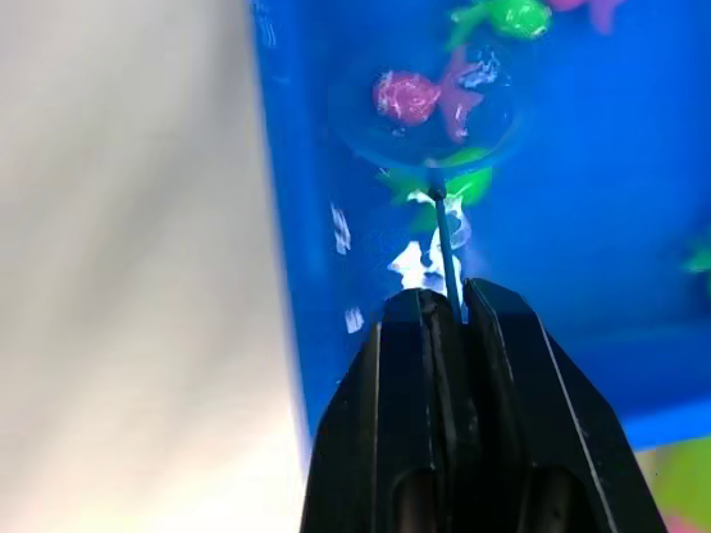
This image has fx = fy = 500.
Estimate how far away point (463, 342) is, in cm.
7.8
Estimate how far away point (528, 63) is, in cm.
18.0
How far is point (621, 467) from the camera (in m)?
0.057
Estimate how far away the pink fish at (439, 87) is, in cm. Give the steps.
Actual size ≈ 3.3 cm
Edges: (390, 71), (481, 101)
Apparent size = √((481 - 390)² + (101 - 71)²) = 96 px
Distance = focal length · actual size / apparent size = 500 · 3.3 / 96 = 17.2 cm
